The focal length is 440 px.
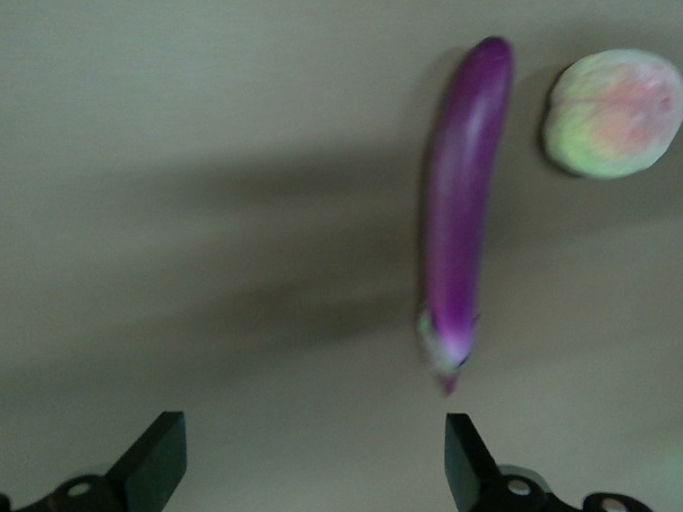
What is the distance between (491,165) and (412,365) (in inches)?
6.48

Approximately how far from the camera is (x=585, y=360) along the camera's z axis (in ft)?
1.290

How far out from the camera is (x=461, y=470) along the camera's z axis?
0.127m

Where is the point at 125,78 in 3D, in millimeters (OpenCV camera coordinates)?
(-116, -95, 234)

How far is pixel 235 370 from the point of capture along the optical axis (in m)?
0.310

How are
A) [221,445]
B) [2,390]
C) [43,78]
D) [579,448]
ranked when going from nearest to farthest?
[43,78] < [2,390] < [221,445] < [579,448]

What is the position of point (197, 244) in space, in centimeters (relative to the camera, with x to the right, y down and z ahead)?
(-9.0, -0.7, 27.4)

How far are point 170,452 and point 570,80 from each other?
0.981 ft

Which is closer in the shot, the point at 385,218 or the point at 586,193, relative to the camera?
the point at 385,218

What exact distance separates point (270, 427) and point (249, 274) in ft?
0.417

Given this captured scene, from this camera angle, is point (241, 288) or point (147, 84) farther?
point (241, 288)

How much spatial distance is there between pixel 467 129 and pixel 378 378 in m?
0.196

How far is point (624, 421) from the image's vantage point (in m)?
0.438

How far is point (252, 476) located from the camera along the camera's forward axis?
1.134 feet

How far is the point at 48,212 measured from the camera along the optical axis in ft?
0.810

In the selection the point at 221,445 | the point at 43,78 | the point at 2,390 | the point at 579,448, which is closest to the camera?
the point at 43,78

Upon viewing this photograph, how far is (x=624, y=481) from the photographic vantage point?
0.473m

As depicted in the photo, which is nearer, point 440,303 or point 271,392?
point 440,303

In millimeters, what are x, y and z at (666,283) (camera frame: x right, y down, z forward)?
(289, 25, 385)

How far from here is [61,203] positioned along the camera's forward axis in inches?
9.73

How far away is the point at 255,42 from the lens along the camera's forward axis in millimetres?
244

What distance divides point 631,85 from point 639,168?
0.056 metres

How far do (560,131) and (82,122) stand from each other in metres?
0.287
